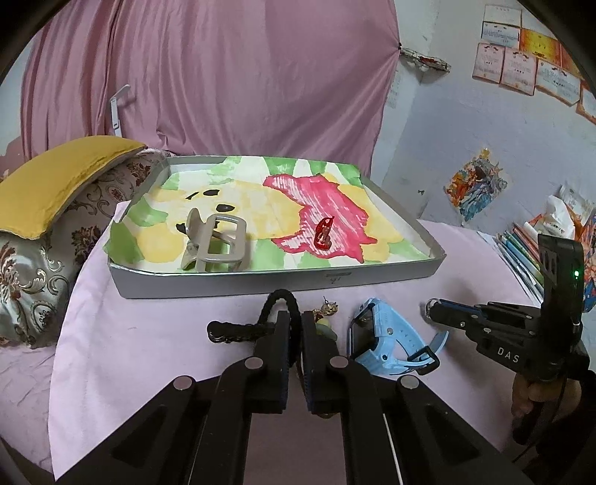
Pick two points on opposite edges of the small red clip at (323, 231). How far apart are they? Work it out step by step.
Physical size ≈ 3.7 cm
Endpoints: (321, 250), (325, 217)
Size in pixels = √((325 - 321)² + (250 - 217)²) = 33 px
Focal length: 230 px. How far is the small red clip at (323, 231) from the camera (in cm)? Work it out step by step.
Distance = focal length × physical size / size in pixels = 230 × 3.7 / 33 = 25.8 cm
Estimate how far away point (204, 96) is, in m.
0.899
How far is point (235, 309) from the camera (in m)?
0.171
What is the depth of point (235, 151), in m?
1.170
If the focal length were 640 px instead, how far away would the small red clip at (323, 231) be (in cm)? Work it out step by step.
Distance = focal length × physical size / size in pixels = 640 × 3.7 / 33 = 71.8 cm
